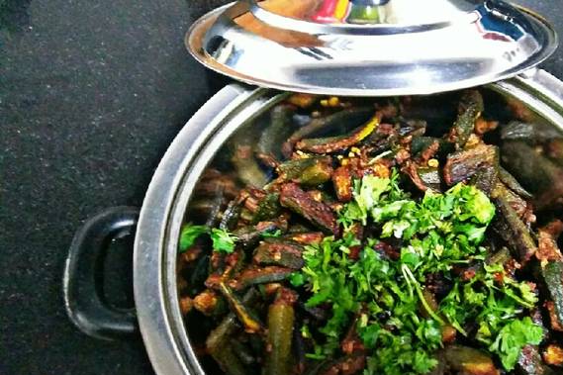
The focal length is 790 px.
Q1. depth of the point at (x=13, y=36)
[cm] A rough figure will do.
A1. 45 cm from the camera.

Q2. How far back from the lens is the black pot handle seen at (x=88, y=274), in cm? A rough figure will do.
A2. Looks like 34 cm.

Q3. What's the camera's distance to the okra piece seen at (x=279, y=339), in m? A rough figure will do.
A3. Somewhere near 0.34 m.

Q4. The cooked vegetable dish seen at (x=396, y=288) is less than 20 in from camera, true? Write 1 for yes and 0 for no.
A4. 1

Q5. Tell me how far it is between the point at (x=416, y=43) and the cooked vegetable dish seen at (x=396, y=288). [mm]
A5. Estimated: 108 mm.

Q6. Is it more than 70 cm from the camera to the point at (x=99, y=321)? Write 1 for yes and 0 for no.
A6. 0

